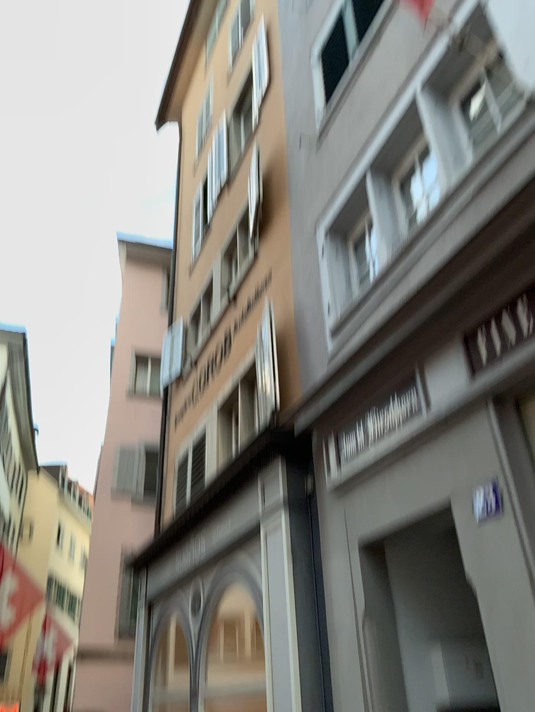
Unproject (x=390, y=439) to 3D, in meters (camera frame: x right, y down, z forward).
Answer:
(0.80, 0.55, 3.88)

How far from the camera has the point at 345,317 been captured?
15.6 feet

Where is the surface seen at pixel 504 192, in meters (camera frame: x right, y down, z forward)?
(1.25, -0.86, 3.11)

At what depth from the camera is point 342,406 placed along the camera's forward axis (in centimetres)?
444

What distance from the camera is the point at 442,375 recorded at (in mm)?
3461

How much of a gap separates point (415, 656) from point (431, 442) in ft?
5.00

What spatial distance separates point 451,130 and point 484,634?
313 cm

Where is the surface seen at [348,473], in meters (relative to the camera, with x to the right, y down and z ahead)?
(0.59, 0.86, 4.36)

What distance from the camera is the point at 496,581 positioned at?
290cm

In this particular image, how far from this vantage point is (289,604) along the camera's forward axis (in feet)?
15.3

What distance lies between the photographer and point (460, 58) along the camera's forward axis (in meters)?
4.00

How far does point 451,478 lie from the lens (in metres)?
3.34

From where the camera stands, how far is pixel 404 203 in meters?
4.65

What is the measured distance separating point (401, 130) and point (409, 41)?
0.62 metres

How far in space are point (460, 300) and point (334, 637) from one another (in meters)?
2.63

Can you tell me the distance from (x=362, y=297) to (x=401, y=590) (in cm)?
212

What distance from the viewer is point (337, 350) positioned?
4.67 meters

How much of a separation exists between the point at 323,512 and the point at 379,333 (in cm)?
179
